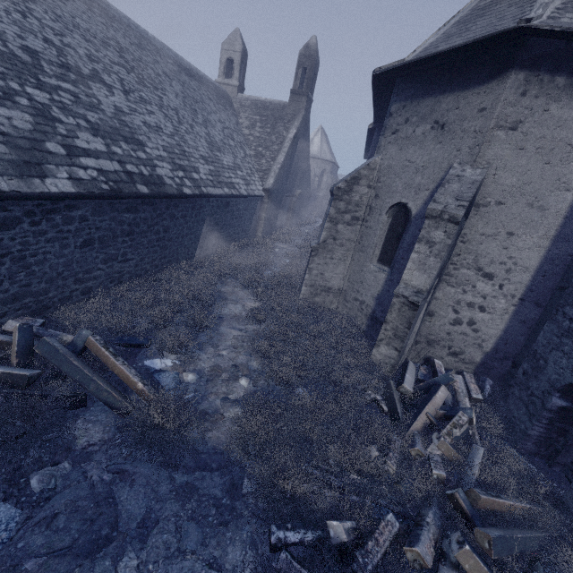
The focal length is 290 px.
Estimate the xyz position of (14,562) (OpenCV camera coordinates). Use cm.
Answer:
(-264, 269, 279)

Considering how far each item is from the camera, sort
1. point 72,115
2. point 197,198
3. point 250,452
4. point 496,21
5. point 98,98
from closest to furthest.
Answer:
point 250,452 < point 496,21 < point 72,115 < point 98,98 < point 197,198

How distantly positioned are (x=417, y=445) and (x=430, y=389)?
1.85 metres

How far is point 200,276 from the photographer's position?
9.72 metres

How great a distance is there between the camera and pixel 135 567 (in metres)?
2.95

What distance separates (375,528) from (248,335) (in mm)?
4758

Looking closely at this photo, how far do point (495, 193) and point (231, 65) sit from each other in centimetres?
2348

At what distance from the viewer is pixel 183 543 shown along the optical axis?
3215 mm

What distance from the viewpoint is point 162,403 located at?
4.50 meters

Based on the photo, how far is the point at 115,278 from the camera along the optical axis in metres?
7.76

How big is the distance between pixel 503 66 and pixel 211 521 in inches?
360

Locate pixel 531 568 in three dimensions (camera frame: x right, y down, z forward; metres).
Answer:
(3.10, 3.56, 3.62)

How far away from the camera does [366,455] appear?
4473 millimetres

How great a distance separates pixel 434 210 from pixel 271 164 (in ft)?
46.7

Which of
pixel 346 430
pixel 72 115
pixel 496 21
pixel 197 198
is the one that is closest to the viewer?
pixel 346 430

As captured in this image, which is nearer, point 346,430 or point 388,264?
point 346,430

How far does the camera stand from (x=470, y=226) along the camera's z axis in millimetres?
6457

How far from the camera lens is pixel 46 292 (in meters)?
6.00

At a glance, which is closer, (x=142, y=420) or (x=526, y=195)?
(x=142, y=420)

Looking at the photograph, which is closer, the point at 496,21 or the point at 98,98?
the point at 496,21

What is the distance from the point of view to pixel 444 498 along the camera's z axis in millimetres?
4148

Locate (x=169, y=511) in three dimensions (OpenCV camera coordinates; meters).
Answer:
(-1.41, 2.72, 3.46)

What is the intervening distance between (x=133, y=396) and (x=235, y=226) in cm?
1085
